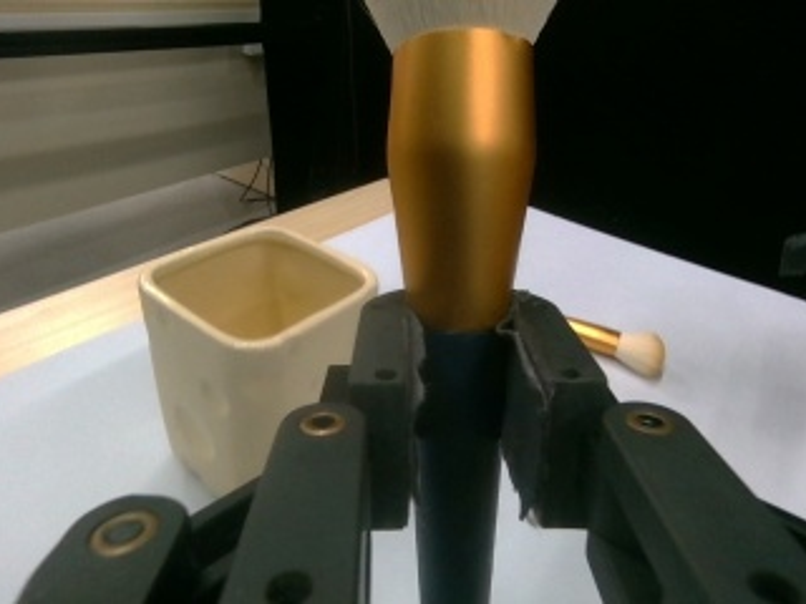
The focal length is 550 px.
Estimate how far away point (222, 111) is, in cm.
162.2
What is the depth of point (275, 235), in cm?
27.0
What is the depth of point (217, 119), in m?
1.614
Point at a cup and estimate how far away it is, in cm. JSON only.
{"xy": [245, 346], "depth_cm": 19.7}
